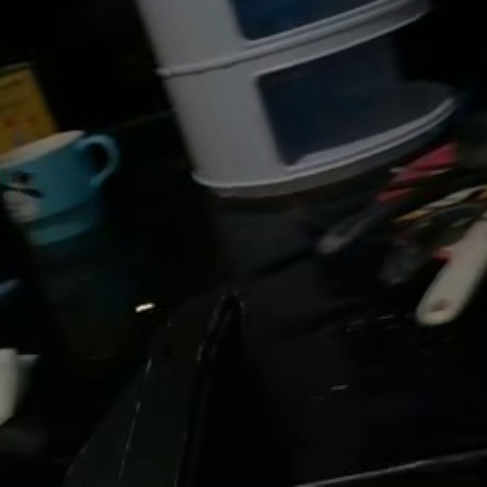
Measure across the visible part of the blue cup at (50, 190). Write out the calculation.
Real span ≈ 9.9 cm
Edge pixels: (7, 207), (116, 165)
Apparent span = √((116 - 7)² + (207 - 165)²) = 117 px
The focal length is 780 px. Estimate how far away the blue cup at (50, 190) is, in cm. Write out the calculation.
Distance from the camera = focal length · real span / apparent span = 780 · 9.9 / 117 = 66.0 cm
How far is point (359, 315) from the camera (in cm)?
37.9
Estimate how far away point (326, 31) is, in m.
0.569
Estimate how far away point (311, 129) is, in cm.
66.1
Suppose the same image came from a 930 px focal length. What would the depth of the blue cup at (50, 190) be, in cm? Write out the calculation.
Distance from the camera = focal length · real span / apparent span = 930 · 9.9 / 117 = 78.7 cm
